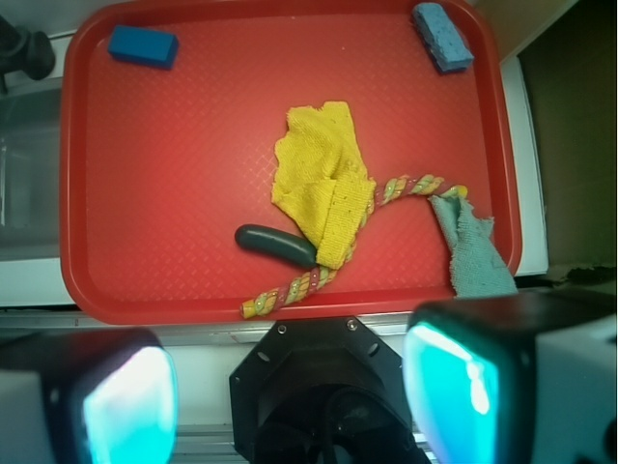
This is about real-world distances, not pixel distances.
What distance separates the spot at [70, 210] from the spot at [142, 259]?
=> 0.070 metres
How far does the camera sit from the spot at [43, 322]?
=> 0.264 metres
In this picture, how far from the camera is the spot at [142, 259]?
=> 0.257 metres
